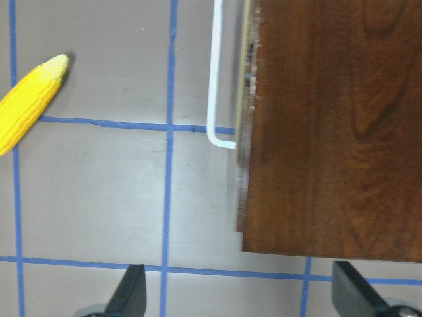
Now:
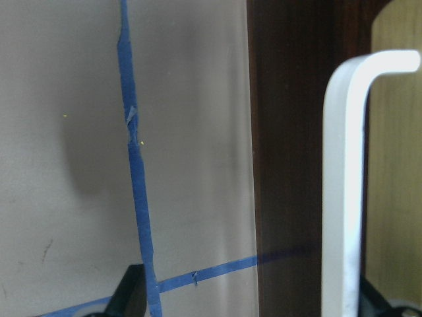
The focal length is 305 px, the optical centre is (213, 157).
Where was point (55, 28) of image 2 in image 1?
out of view
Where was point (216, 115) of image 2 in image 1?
[240, 39]
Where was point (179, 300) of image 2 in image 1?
[202, 141]
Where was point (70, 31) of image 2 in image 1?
out of view
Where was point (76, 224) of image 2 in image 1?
[160, 83]
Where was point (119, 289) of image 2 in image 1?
on the gripper
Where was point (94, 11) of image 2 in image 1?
out of view
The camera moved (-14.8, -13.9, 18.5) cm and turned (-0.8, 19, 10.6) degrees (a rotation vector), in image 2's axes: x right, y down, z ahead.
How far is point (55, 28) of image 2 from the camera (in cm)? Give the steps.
Match in image 1: out of view, so can't triangulate
Estimated depth ≈ 20.7 cm
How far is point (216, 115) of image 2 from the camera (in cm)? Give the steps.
Match in image 1: (240, 39)
Lens distortion: small
With the camera's turn undone = (240, 39) rotated by (0.8, -19, -10.6) degrees = (114, 36)
Shift in x = 114 - 216 = -102 px
Pixels from centre = 114 - 213 = -99 px
Depth = (focal length · move right - pixels from centre · move ahead) / shift = (305 · (-14.8) - (-99) · 18.5) / (-102) = (-4514 - (-1831.5)) / (-102) = -2682.5 / (-102) = 26.3 cm
